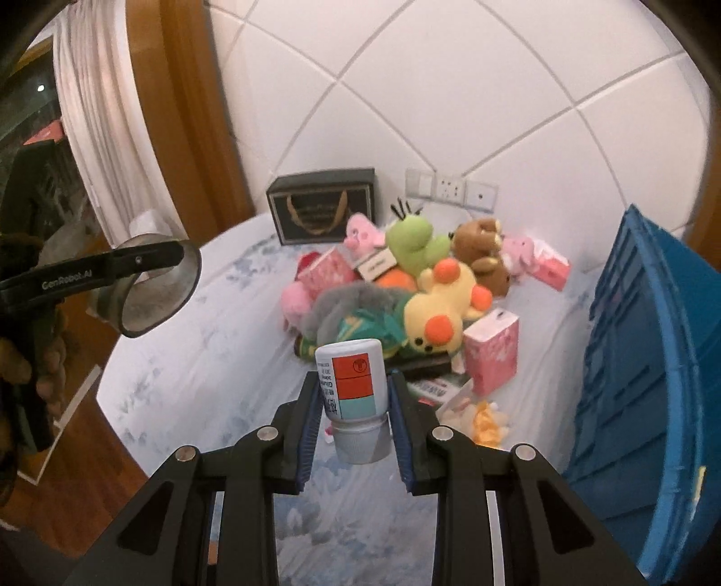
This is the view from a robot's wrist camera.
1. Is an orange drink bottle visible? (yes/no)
No
2. Is a small white bottle visible? (yes/no)
Yes
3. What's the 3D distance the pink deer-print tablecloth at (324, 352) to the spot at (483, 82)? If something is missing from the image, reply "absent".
absent
